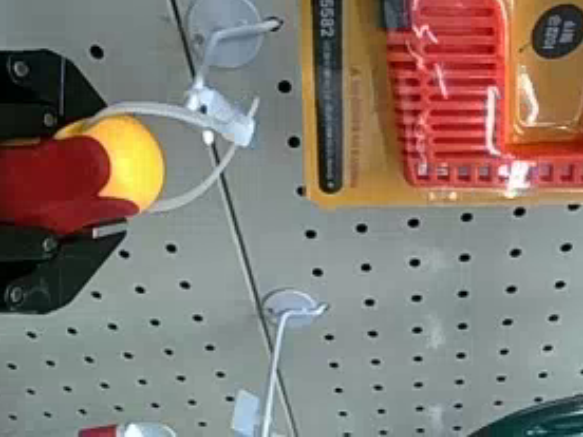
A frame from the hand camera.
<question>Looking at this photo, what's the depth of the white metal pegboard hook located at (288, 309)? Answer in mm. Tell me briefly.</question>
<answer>The white metal pegboard hook located at (288, 309) sits 288 mm from the camera.</answer>
